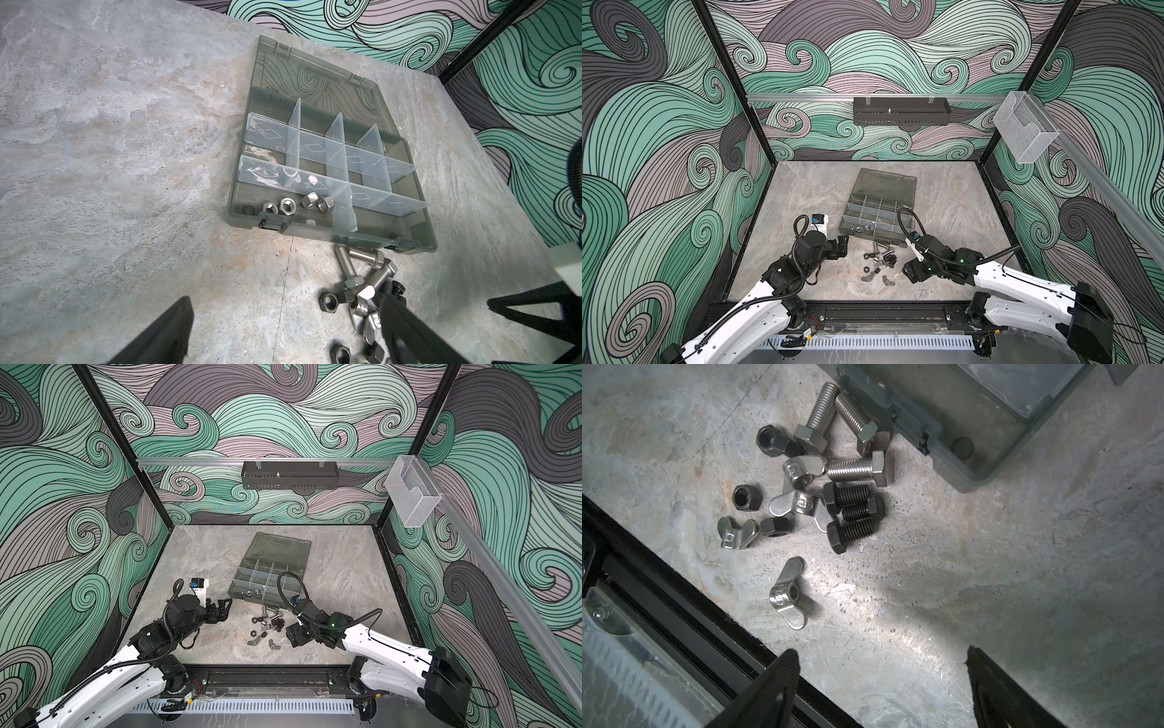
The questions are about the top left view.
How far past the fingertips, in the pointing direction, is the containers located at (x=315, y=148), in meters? 0.244 meters forward.
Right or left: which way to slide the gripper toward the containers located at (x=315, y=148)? Right, that's it.
